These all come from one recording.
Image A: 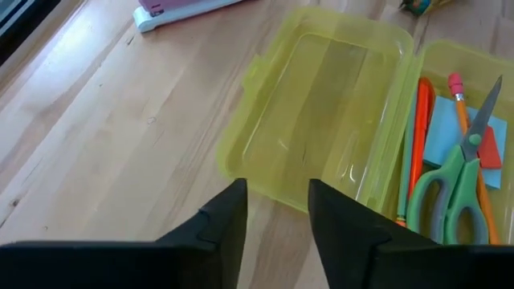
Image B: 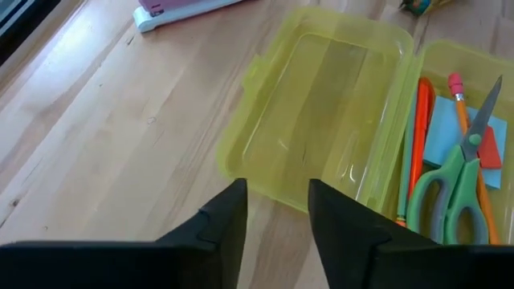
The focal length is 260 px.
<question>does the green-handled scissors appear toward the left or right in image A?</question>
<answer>right</answer>
